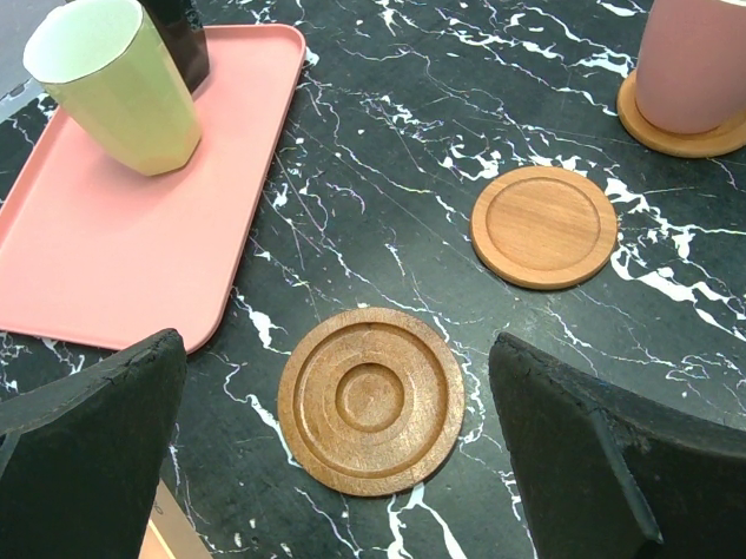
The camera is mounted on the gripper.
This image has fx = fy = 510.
To hold on to the yellow-green cup seen at (98, 60) for as long as possible while panning, which way should the camera go, right or left? -> left
Would the yellow-green cup seen at (98, 60) be cut away before the middle if you cropped the photo bit by bit from its right side? -> no
